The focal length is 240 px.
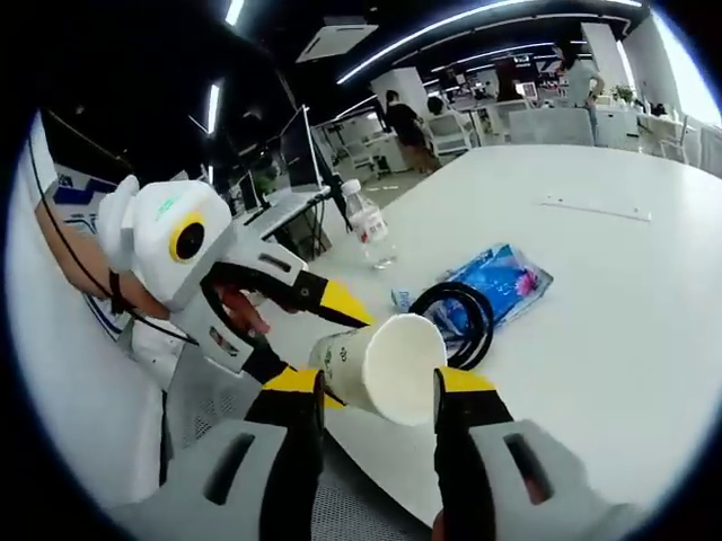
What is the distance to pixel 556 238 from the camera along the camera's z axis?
0.327 metres

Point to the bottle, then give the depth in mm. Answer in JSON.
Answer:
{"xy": [367, 225], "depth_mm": 416}

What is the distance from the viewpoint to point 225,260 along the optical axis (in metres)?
0.148

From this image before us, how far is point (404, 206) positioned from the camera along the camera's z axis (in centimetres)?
70.5

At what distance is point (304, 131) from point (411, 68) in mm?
5129

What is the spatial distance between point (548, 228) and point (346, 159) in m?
5.113

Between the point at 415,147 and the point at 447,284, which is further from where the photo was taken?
the point at 415,147

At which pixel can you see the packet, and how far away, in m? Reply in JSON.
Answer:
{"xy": [502, 282], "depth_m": 0.278}

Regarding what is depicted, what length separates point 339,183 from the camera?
0.764 meters

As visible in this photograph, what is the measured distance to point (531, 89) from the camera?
6.393 ft

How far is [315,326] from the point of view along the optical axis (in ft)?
1.337

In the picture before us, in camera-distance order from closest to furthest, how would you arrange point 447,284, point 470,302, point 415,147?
point 470,302 → point 447,284 → point 415,147

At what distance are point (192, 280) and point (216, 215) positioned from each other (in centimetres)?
4.4

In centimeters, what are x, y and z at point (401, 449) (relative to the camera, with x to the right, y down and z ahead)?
(2.9, 18.7, 18.5)

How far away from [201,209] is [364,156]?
4995 millimetres

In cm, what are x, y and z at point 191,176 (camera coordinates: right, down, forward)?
(-364.3, -176.1, 354.8)

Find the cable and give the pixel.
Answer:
(457, 324)

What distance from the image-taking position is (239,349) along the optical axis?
0.415 feet

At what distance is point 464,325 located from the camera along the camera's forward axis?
0.854ft

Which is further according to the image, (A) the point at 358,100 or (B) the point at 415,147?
(A) the point at 358,100

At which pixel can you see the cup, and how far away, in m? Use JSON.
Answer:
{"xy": [378, 366], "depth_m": 0.113}
